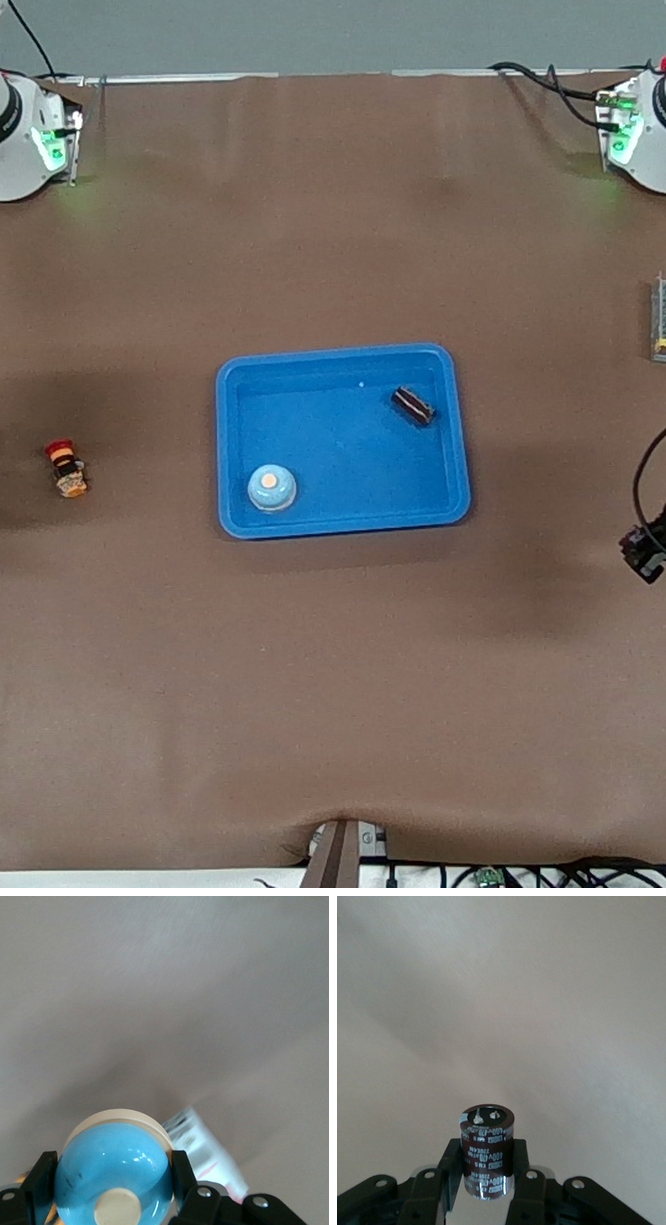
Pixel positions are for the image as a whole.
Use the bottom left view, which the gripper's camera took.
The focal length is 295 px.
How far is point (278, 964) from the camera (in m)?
0.23
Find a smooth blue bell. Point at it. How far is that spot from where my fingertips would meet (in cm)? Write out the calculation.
Where the fingertips would meet: at (113, 1163), depth ≈ 16.4 cm
Smooth blue bell: at (111, 1183), depth ≈ 12.3 cm
Ahead = object depth - fingertip depth = 12.3 - 16.4 = -4.1 cm
Right of the fingertips ≈ 0.2 cm
Down from the fingertips ≈ -0.6 cm
Straight-line distance = sqrt(ahead^2 + right^2 + down^2) = sqrt((-4.1)^2 + 0.2^2 + (-0.6)^2) = 4.1 cm
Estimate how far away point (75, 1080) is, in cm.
26.0
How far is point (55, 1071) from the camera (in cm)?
25.9
